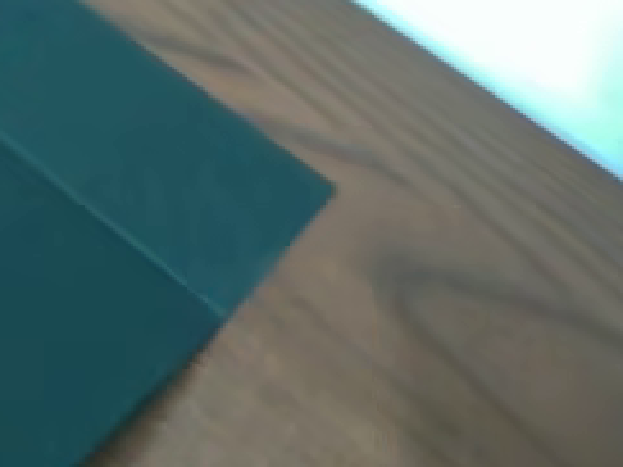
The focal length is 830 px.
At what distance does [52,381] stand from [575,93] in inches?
10.67

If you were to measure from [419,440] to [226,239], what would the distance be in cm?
11.1

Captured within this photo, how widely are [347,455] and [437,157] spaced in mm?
139

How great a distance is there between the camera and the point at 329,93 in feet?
1.267

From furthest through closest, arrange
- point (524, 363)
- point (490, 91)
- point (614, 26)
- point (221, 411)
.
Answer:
point (490, 91) → point (614, 26) → point (524, 363) → point (221, 411)

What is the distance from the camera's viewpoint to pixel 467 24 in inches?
16.18

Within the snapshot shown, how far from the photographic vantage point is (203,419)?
0.319 meters

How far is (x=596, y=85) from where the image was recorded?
1.303 ft

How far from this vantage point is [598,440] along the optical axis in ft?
1.120

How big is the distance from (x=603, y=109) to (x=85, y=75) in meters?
0.237

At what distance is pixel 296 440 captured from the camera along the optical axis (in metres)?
0.322

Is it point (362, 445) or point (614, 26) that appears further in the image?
point (614, 26)

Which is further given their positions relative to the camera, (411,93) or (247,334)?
(411,93)

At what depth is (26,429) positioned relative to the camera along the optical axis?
26.6 cm

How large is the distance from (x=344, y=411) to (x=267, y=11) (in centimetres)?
19.2

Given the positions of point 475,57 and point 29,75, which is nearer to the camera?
point 29,75

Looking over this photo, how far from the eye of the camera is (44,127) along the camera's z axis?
1.164ft

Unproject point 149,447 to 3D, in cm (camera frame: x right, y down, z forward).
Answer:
(-6.2, 8.2, 31.1)

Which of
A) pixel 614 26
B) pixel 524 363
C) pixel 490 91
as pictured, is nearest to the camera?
pixel 524 363

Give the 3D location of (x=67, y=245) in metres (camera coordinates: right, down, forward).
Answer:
(-0.099, 0.005, 0.327)

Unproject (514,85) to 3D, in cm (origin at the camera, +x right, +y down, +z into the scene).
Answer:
(9.6, -7.1, 42.1)

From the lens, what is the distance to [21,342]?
0.288m

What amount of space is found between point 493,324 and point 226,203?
121mm
